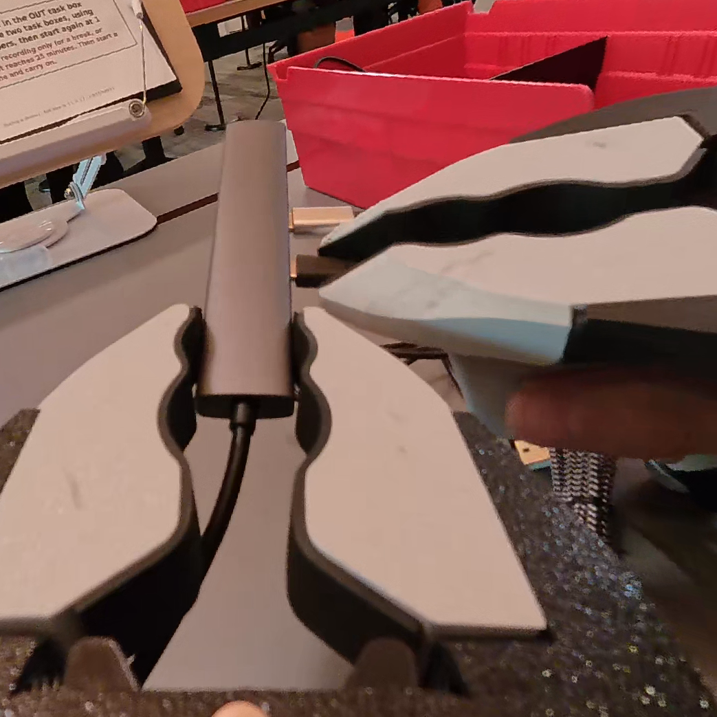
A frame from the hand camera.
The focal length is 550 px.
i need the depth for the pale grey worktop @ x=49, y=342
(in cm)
32.8 cm
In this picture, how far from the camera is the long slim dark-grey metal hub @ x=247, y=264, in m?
0.139 m
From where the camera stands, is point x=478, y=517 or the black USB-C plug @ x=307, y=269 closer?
Point x=478, y=517
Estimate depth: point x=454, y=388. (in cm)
26.7 cm
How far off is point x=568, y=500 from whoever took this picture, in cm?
20.9 cm
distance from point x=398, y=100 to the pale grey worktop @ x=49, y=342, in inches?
10.5 in
